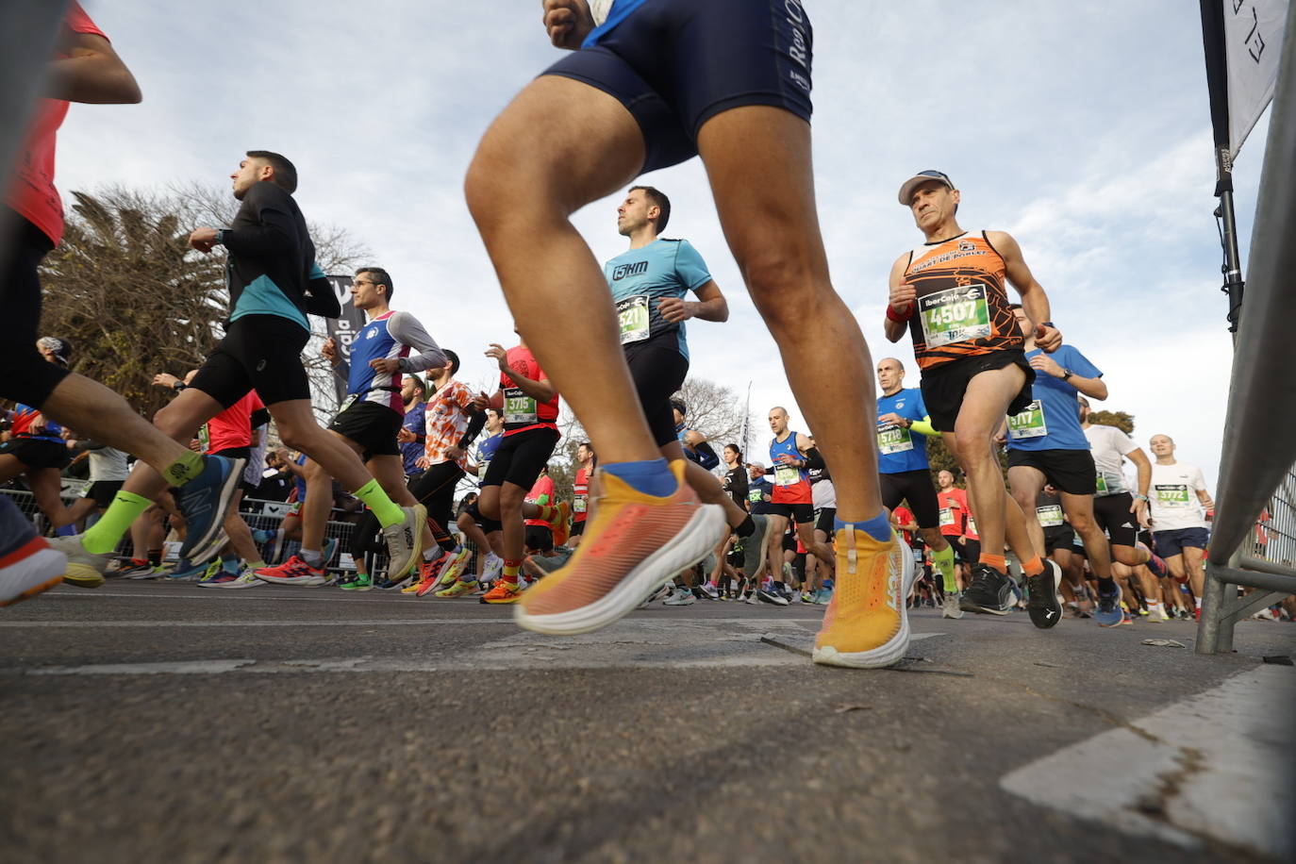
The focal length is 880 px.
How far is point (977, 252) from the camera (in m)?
3.08
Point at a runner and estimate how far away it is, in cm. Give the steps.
Position in the image: (21, 308)
Edge pixels: (73, 3), (99, 583)
Apparent span = sqrt((99 - 73)^2 + (583 - 3)^2) = 581 px
Actual span ≈ 133.8 cm
Distance = focal length * actual span / apparent span = 880 * 133.8 / 581 = 202.7 cm
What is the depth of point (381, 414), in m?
3.97
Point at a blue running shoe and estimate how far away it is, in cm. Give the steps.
Position in the image: (207, 506)
Edge pixels: (191, 561), (224, 456)
Apparent span = sqrt((224 - 191)^2 + (561 - 456)^2) = 110 px
Actual span ≈ 29.5 cm
Distance = focal length * actual span / apparent span = 880 * 29.5 / 110 = 236.0 cm
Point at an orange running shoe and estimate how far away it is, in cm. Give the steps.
Position in the image: (623, 556)
Edge pixels: (526, 628), (697, 499)
Apparent span = sqrt((697 - 526)^2 + (628 - 499)^2) = 214 px
Actual span ≈ 31.3 cm
Distance = focal length * actual span / apparent span = 880 * 31.3 / 214 = 128.7 cm
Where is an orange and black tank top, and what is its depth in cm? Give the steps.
Position in the image: (959, 301)
Edge pixels: (955, 238), (962, 357)
Apparent span = sqrt((962 - 955)^2 + (357 - 238)^2) = 119 px
Actual span ≈ 41.1 cm
Distance = focal length * actual span / apparent span = 880 * 41.1 / 119 = 303.9 cm
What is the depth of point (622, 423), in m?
1.36
